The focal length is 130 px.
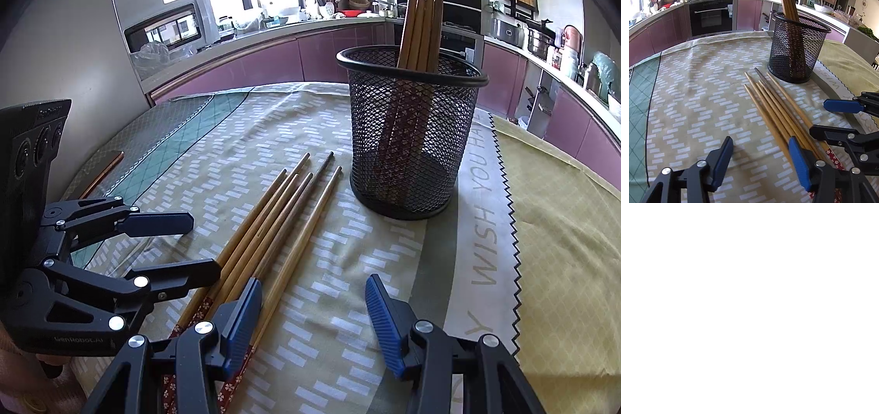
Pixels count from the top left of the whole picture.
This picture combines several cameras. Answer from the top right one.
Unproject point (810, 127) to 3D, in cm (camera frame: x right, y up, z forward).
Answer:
(6.1, -2.9, 12.6)

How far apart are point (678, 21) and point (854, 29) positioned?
6.626 feet

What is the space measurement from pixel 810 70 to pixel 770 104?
0.092 meters

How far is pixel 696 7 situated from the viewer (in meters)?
1.498

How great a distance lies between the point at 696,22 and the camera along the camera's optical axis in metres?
1.700

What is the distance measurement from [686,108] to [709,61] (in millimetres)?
110

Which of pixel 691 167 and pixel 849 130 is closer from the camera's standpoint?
pixel 691 167

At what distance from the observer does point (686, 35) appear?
175.4cm

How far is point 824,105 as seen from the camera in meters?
0.162

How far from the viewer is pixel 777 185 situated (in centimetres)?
9.8

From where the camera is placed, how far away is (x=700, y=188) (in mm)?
52

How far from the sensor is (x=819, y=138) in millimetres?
121

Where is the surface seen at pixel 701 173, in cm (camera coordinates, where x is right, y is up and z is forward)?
(-3.4, -4.4, 6.5)

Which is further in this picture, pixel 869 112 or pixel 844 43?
pixel 844 43

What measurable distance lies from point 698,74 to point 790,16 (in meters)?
0.178

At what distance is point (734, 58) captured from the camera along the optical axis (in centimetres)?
23.0

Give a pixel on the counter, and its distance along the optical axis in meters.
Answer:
[838, 23], 0.521 meters

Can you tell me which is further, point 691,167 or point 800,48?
point 800,48
